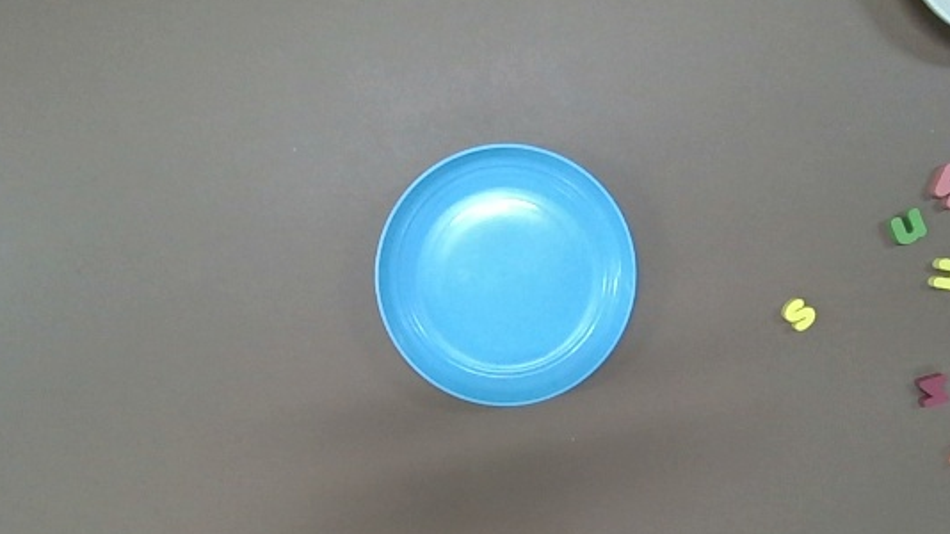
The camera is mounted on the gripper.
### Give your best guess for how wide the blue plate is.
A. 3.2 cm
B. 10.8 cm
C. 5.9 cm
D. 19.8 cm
D

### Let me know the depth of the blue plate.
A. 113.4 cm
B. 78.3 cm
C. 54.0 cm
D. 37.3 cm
C

